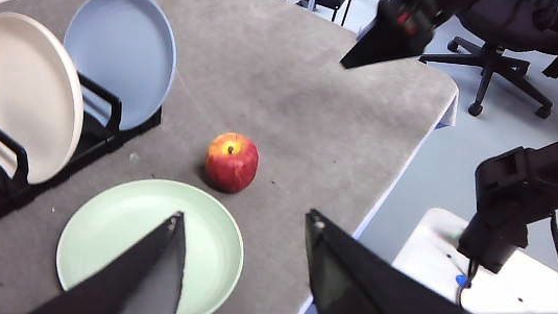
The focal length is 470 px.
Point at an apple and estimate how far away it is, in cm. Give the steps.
Location: (232, 162)
Edges: (226, 192), (236, 133)
Apparent size = √((236 - 226)² + (192 - 133)²) = 60 px
True size ≈ 8.0 cm
Distance = focal length × true size / apparent size = 470 × 8.0 / 60 = 62.7 cm
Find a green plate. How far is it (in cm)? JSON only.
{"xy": [119, 221], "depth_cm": 57.1}
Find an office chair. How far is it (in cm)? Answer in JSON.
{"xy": [510, 37], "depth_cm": 219.6}
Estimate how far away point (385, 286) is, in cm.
8.9
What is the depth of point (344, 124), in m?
0.785
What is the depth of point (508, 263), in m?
0.626
